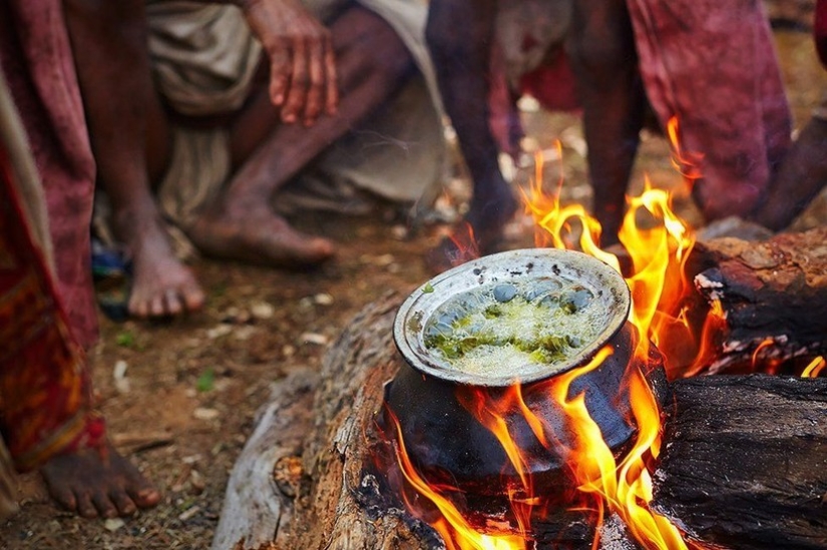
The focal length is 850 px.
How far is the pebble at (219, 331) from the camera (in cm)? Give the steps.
Edge pixels: (207, 335), (232, 326)
True span ≈ 11.9 cm
Span in the image = sqrt((232 - 207)^2 + (335 - 326)^2) = 27 px
Distance from the camera = focal length * true span / span in the image = 850 * 11.9 / 27 = 374.6 cm
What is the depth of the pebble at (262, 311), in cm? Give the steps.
Edge pixels: (249, 310), (274, 310)
True span ≈ 11.3 cm
Span in the image = 274 - 249 = 25 px
Distance from the camera = focal length * true span / span in the image = 850 * 11.3 / 25 = 384.2 cm
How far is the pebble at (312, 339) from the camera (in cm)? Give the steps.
Edge pixels: (300, 336), (328, 340)
True span ≈ 12.3 cm
Span in the image = sqrt((328 - 300)^2 + (340 - 336)^2) = 28 px
Distance from the camera = focal length * true span / span in the image = 850 * 12.3 / 28 = 373.4 cm
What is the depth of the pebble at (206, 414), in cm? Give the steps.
Edge pixels: (193, 412), (219, 415)
True span ≈ 10.2 cm
Span in the image = sqrt((219 - 193)^2 + (415 - 412)^2) = 26 px
Distance from the camera = focal length * true span / span in the image = 850 * 10.2 / 26 = 333.5 cm
